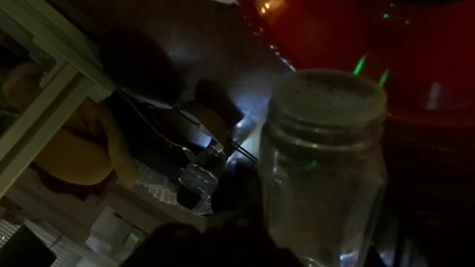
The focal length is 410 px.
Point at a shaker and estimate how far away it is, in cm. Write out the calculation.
Pixel: (326, 161)
Endpoints: (260, 180), (386, 180)
Size in pixels = 386 - 260 = 126 px
Real size ≈ 4.4 cm
Depth = focal length * real size / size in pixels = 410 * 4.4 / 126 = 14.3 cm
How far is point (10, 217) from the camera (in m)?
2.344
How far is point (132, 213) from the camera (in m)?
2.055
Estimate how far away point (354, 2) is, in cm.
20.9
